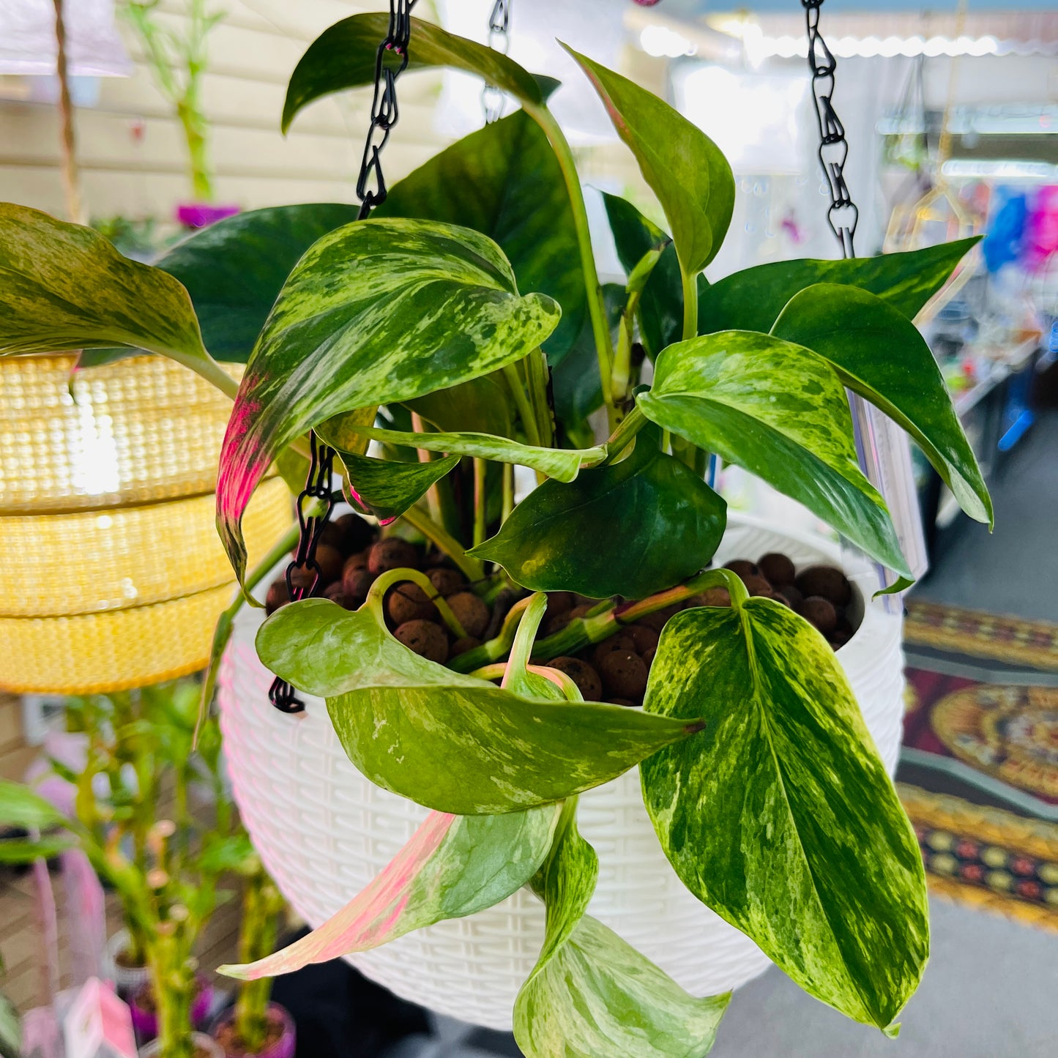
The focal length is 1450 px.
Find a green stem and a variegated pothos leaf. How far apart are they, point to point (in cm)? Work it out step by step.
Green stem: at (584, 245), depth ≈ 48.9 cm
Variegated pothos leaf: at (373, 340), depth ≈ 37.0 cm
Gap in the image plane ≈ 7.5 cm
Depth gap = 48.9 − 37.0 = 11.9 cm
Straight-line distance = √(gap in the image plane² + depth gap²) = √(7.5² + 11.9²) = 14.1 cm
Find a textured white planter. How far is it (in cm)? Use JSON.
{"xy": [504, 939], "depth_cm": 45.5}
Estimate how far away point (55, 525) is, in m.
0.659
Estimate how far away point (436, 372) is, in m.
0.360
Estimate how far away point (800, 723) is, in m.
0.404
